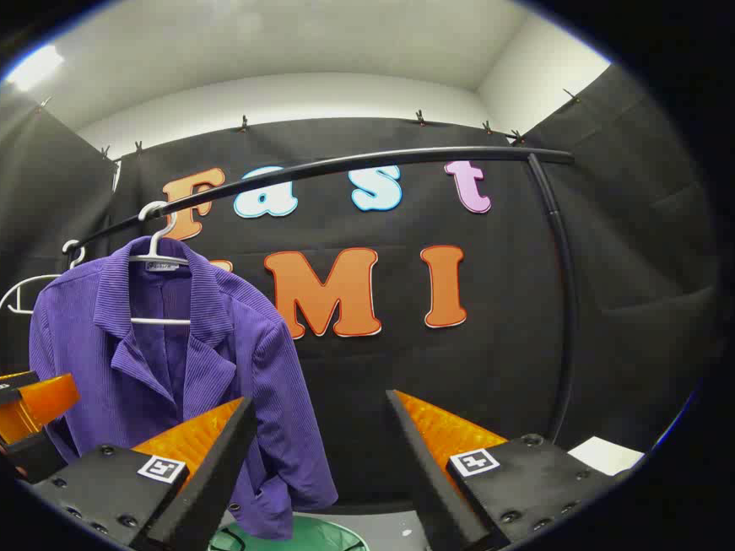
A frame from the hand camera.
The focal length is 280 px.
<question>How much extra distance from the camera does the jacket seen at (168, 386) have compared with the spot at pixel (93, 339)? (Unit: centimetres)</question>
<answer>9.0</answer>
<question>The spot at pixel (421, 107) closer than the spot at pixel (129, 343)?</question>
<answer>Nope</answer>
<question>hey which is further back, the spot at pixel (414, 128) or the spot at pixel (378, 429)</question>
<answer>spot at pixel (414, 128)</answer>
